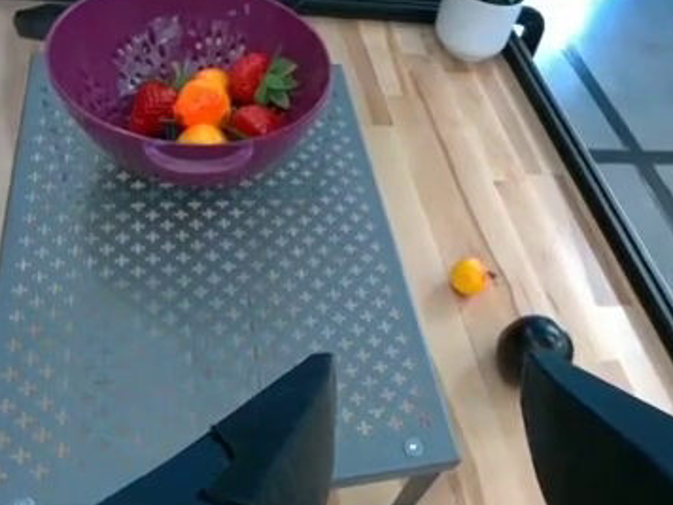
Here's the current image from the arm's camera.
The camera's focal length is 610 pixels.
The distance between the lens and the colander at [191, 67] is 0.403 m.
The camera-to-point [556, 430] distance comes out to 0.087 m.
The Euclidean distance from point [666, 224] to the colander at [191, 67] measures 1.934 m.
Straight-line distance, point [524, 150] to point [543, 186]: 0.055 m.
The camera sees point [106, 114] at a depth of 0.374 m.
